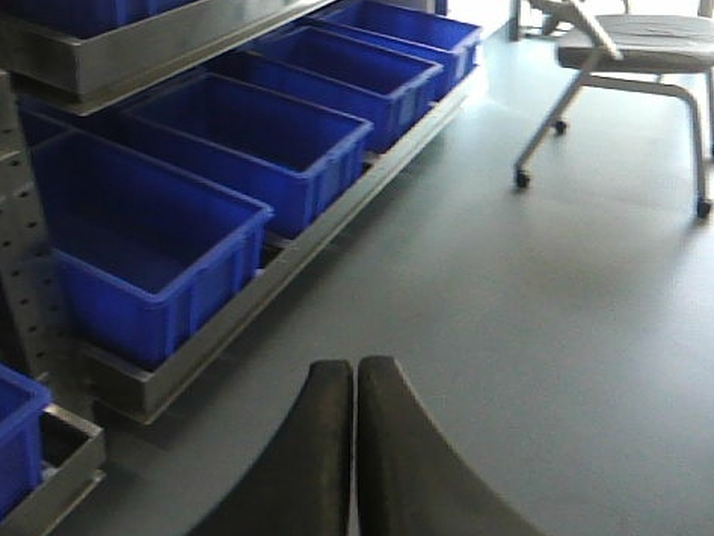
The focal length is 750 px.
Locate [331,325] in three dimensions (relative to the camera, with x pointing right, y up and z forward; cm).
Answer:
(-6.0, -13.4, 175.0)

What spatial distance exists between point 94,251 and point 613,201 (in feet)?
4.778

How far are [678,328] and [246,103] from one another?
1151 millimetres

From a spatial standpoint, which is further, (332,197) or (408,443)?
(332,197)

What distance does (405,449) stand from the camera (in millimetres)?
89

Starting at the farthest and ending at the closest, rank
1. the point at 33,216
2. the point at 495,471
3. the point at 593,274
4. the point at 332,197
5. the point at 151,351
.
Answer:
the point at 593,274 → the point at 332,197 → the point at 495,471 → the point at 151,351 → the point at 33,216

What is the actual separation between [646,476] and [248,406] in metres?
0.747

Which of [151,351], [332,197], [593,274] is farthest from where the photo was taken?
[593,274]

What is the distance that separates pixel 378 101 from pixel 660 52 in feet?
2.571

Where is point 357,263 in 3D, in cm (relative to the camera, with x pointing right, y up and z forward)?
(0.0, 1.2, 197.4)

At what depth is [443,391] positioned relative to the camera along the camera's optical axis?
5.052 feet

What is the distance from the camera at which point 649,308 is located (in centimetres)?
175.4

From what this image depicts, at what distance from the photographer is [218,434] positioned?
1.453m

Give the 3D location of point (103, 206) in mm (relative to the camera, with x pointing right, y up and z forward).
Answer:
(-550, 135, 1617)

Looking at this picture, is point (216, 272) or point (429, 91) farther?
point (429, 91)

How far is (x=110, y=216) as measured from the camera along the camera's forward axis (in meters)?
1.613

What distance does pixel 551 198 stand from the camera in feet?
7.312

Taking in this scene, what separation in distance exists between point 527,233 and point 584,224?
168mm

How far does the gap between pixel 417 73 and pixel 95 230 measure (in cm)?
104.6

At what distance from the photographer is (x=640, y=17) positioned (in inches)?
90.00

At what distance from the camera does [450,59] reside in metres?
2.271

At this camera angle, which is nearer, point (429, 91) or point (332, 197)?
point (332, 197)

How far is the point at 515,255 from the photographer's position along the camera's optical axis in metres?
1.967
